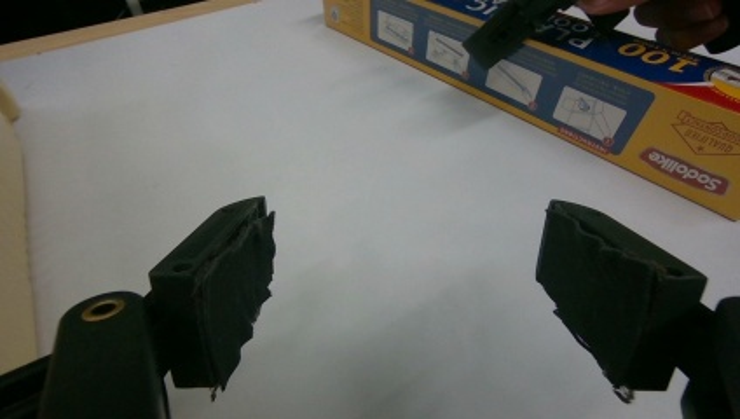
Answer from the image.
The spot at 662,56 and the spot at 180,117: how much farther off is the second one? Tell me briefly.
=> About 61 mm further away.
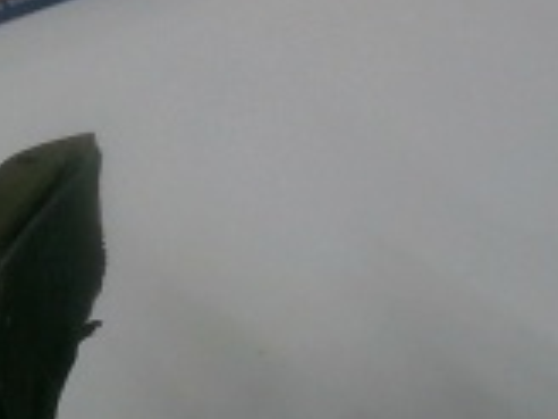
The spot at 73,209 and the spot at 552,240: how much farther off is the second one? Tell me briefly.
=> About 121 mm further away.
